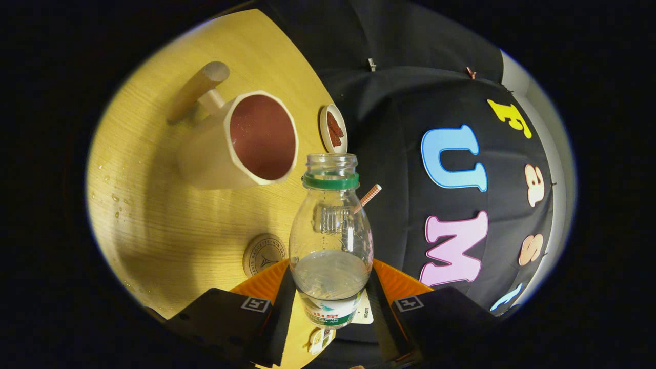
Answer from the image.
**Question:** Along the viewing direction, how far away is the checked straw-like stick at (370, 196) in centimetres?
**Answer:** Around 31.3 cm.

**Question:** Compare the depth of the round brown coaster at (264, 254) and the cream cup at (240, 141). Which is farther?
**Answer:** The round brown coaster.

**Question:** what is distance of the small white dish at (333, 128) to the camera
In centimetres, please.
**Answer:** Around 53.9 cm.

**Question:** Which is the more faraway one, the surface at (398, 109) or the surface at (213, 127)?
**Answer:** The surface at (398, 109).

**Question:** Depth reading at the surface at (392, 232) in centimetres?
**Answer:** Around 58.0 cm.

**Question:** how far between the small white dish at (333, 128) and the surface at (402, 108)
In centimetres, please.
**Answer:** Around 43.5 cm.

